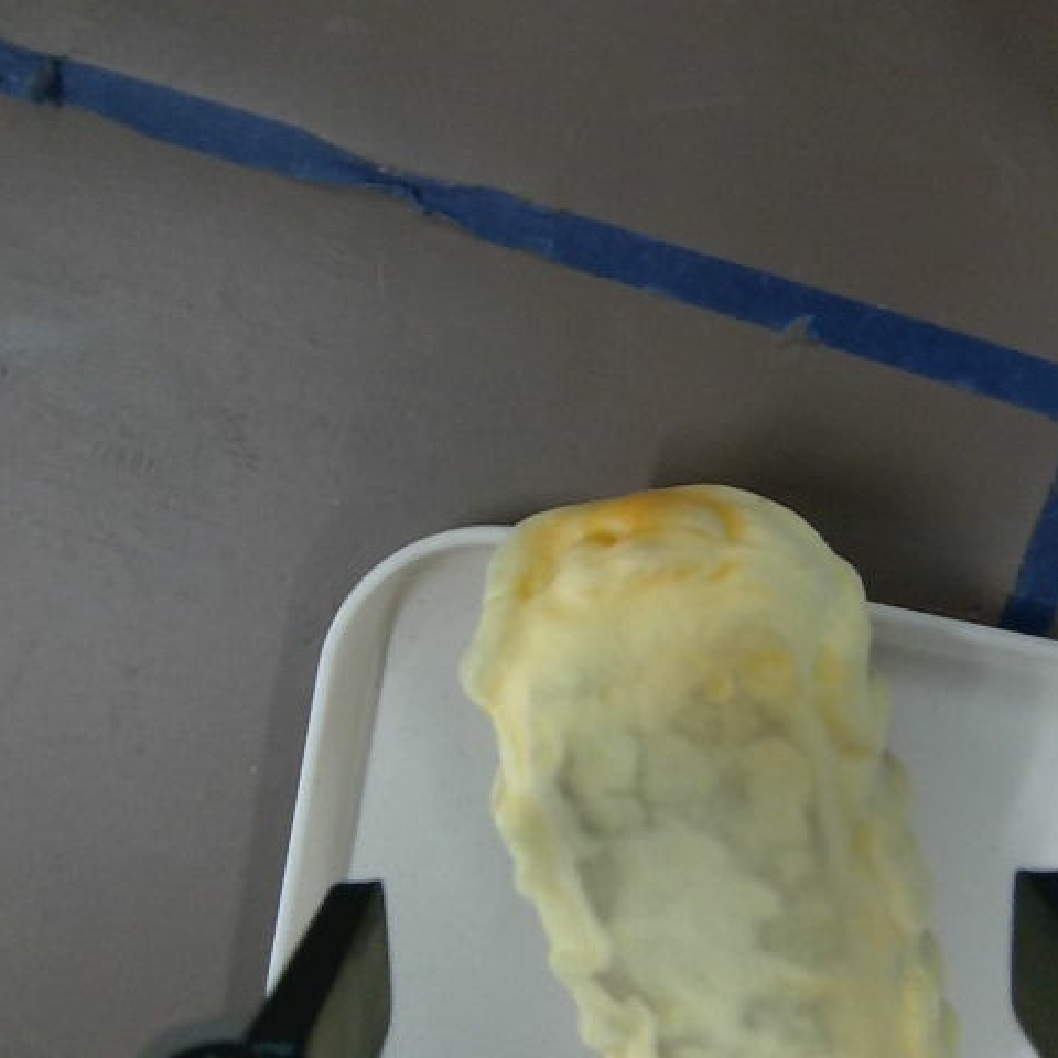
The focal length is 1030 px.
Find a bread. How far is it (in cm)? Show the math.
Location: (704, 787)
Endpoints: (505, 838), (888, 752)
Span in the image = √((888 − 505)² + (838 − 752)²) = 393 px
True span ≈ 6.4 cm
Distance from the camera = focal length × true span ÷ span in the image = 1030 × 6.4 ÷ 393 = 16.8 cm
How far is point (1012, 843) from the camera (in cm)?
20.8
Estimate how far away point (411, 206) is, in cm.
19.5
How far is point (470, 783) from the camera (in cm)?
21.0
